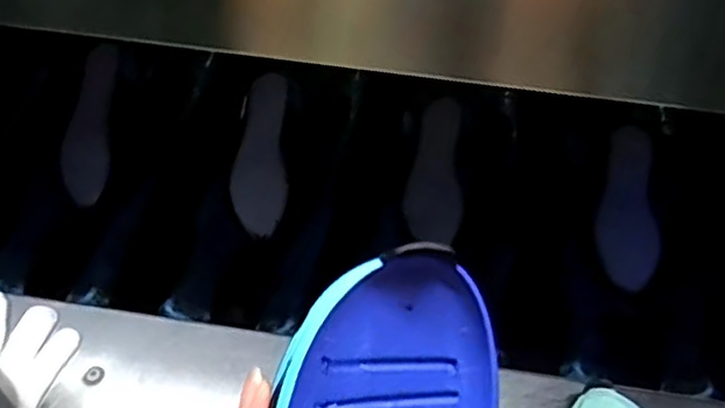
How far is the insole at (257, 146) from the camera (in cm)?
77.3
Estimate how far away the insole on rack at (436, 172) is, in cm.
77.6
